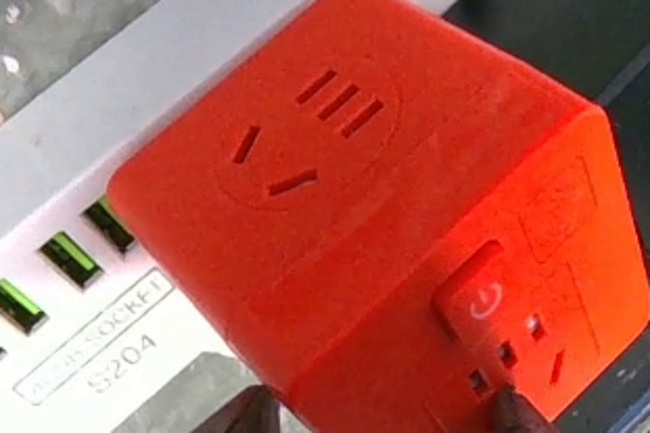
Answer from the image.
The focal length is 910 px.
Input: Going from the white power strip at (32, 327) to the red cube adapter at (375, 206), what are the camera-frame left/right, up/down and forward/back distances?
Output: Right by 2.5 inches / up by 0.7 inches / back by 1.4 inches.
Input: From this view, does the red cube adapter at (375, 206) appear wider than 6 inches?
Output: No.
